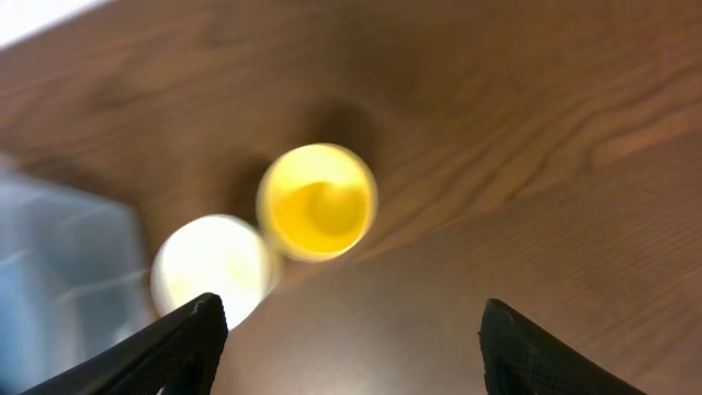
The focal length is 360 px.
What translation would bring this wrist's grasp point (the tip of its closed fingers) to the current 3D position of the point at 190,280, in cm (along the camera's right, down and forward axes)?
(-10.9, 2.3, 15.0)

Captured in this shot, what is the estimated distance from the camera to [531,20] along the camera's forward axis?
0.314 m

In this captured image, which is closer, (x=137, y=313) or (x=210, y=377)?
(x=210, y=377)

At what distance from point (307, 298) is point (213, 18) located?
287 millimetres

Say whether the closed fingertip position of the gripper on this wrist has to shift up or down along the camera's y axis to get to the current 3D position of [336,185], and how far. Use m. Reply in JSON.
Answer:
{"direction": "up", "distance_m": 0.044}

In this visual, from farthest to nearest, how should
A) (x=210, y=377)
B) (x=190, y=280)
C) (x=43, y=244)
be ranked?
(x=43, y=244), (x=190, y=280), (x=210, y=377)

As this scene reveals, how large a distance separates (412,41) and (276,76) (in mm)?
130

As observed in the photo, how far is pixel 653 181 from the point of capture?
0.945ft

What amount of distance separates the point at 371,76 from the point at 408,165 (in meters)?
0.089

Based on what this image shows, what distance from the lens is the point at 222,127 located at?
33.6 centimetres

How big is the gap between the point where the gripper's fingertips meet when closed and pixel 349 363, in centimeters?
23.1

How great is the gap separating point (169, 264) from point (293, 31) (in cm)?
23.6

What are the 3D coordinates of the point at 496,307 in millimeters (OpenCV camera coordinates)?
(36, 27, 87)

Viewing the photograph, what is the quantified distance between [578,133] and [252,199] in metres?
0.289

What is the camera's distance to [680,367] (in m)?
0.272

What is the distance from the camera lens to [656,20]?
30.1cm

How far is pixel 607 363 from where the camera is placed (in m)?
0.278

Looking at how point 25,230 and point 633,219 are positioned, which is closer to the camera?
point 633,219

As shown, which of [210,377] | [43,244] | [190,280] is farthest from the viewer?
[43,244]

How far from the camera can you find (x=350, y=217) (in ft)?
1.000

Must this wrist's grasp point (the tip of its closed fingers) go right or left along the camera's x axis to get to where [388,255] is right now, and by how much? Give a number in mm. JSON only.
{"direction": "right", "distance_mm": 35}

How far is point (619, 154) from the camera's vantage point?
0.962ft

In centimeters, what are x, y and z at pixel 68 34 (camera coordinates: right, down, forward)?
(-29.1, -16.9, 36.8)

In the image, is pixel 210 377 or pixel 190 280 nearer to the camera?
pixel 210 377

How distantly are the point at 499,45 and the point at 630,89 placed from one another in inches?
4.48

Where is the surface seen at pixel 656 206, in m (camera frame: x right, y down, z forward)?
(0.250, 0.009, 0.286)

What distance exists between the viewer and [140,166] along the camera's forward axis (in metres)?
0.341
